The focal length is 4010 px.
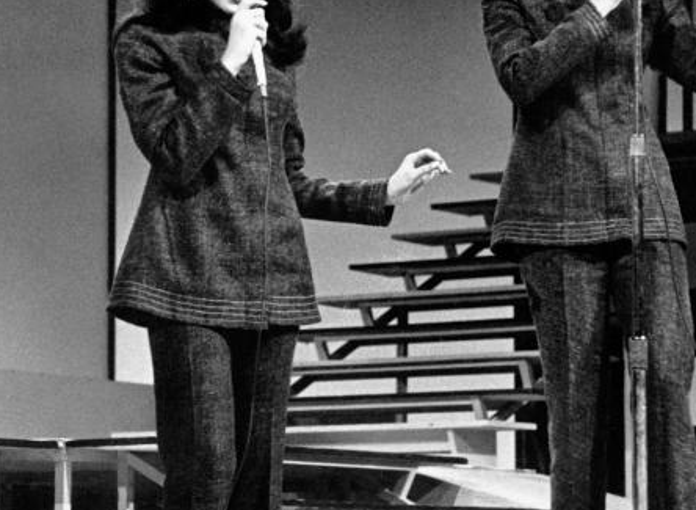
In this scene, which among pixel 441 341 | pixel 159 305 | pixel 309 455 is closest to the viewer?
pixel 159 305

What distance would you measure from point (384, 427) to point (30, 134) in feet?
5.72

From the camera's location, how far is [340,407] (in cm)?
1250

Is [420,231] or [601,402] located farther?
[420,231]

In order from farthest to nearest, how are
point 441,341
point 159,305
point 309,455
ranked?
1. point 441,341
2. point 309,455
3. point 159,305

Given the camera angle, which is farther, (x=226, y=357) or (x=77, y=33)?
(x=77, y=33)

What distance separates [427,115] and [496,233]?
724cm

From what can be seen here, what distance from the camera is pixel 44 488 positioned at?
10.0m

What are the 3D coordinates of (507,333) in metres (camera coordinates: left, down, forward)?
(-0.48, 0.24, 12.25)

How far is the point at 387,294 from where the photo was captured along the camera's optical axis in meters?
12.8

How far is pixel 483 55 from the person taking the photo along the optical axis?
43.5 feet

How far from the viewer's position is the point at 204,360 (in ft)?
17.2

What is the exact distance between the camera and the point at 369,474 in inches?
416

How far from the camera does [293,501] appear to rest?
8.37 meters

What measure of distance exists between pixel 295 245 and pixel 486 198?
759 centimetres

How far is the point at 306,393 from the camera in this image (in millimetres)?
13510

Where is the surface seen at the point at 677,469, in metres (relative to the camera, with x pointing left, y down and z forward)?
(-0.49, 0.32, 5.92)

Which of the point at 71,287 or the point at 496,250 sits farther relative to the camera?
the point at 71,287

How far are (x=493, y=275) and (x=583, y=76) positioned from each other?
6.77m

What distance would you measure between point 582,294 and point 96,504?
3989mm

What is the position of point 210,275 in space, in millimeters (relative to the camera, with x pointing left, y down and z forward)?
(181, 27, 5275)

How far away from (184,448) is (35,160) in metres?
7.74

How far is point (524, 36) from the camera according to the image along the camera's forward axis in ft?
20.1
